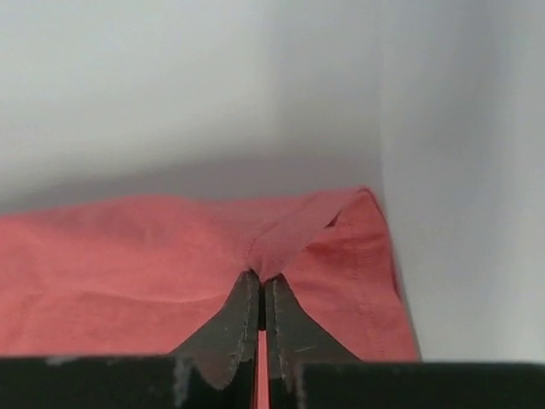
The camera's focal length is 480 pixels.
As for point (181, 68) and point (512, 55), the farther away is point (181, 68).
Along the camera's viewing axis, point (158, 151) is 292 millimeters out.
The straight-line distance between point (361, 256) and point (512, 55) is 112 millimeters.
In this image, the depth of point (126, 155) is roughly 306 millimeters.
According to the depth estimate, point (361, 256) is 236 millimeters from the camera.
